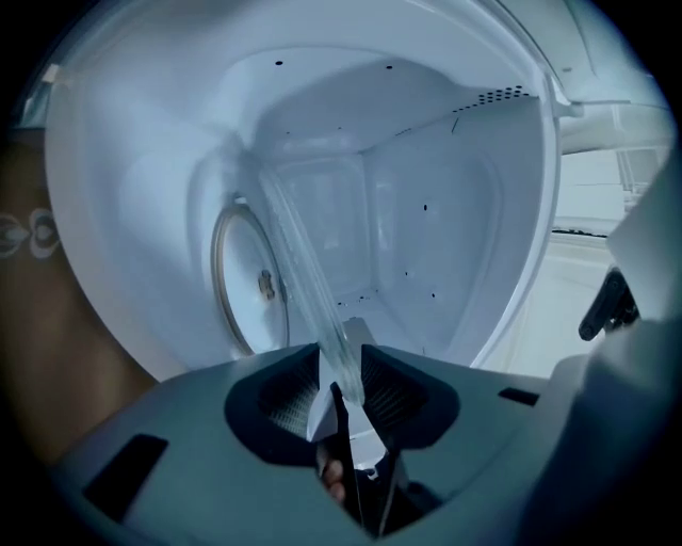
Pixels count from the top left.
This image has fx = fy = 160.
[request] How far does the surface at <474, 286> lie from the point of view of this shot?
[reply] 11.1cm, roughly.
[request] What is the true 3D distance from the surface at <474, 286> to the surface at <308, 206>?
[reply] Around 26.4cm, point to point.
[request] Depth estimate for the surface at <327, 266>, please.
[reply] Maybe 32.2cm.
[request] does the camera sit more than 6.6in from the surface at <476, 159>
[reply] no
